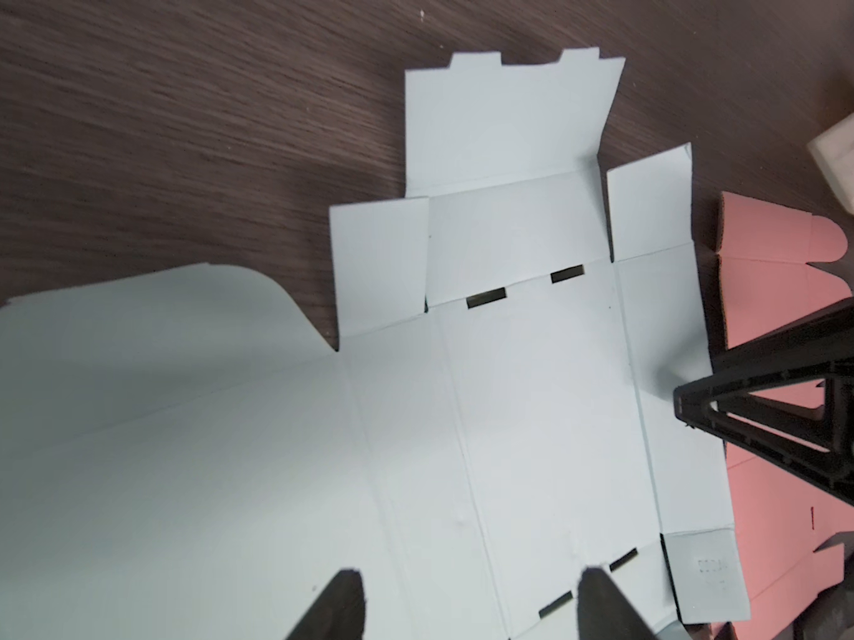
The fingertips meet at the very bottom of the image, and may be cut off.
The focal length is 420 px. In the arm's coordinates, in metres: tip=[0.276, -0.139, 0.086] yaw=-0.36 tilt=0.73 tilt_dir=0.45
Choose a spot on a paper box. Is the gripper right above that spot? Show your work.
Paper box: at (187, 460)
Where the gripper would land: (356, 507)
Error right in the picture ≈ -0.053 m
Error up in the picture ≈ 0.022 m
Picture right, in the arm's axes = (cos(yaw), sin(yaw)) = (cos(-0.36), sin(-0.36)) = (0.936, -0.352)
Picture up, in the arm's axes = (-sin(yaw), cos(yaw)) = (0.352, 0.936)
Move = error right × picture right + error up × picture up = -0.053 × (0.936, -0.352) + 0.022 × (0.352, 0.936) = (-0.042, 0.039) m
New position = tip + move = (0.276, -0.139) + (-0.042, 0.039) = (0.234, -0.100) m
Length of the move = √((-0.042)² + 0.039²) = 0.057 m
Lined up (within 0.02 m)? 0.057 ≥ 0.02, so no
